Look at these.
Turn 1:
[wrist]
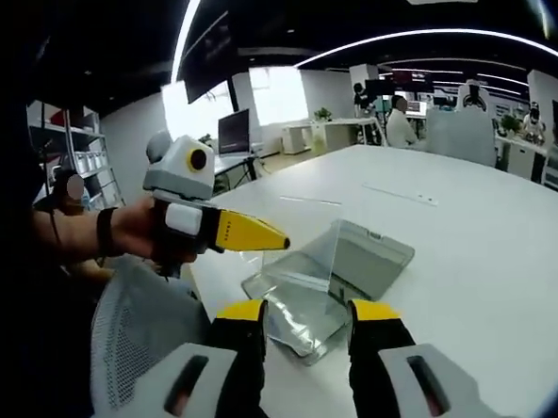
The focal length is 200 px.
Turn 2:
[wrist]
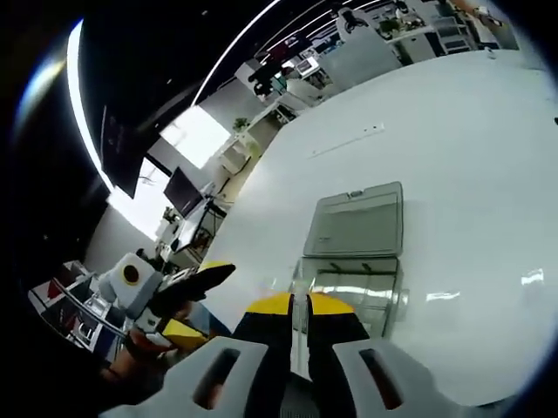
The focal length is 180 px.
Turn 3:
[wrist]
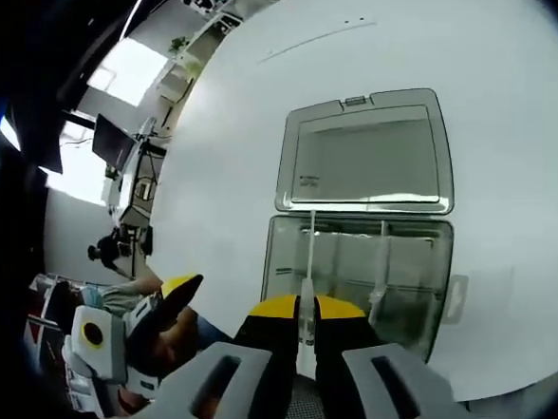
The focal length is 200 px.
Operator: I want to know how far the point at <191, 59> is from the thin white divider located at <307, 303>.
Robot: They're about 4.10 m apart.
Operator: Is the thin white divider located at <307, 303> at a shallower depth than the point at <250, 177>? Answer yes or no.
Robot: Yes
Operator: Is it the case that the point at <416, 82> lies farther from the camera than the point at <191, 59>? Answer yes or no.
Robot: No
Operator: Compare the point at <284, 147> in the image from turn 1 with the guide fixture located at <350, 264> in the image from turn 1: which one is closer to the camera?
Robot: The guide fixture located at <350, 264> in the image from turn 1, it seems.
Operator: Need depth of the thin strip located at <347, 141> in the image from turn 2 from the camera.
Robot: 0.51 m from the camera.
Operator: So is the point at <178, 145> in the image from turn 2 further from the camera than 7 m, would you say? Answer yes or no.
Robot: No
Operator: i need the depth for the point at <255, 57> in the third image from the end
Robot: Estimated at 3.47 m.
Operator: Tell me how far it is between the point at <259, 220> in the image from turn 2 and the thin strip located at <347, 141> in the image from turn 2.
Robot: Close to 0.37 m.
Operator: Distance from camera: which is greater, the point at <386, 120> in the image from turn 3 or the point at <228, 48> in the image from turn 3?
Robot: Probably the point at <228, 48> in the image from turn 3.
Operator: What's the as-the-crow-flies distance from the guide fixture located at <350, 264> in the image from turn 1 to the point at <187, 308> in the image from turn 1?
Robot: Around 0.29 m, point to point.
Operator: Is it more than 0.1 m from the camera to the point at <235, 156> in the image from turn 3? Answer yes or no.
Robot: Yes
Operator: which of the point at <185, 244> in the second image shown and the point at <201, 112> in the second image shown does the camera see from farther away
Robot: It would be the point at <201, 112> in the second image shown.
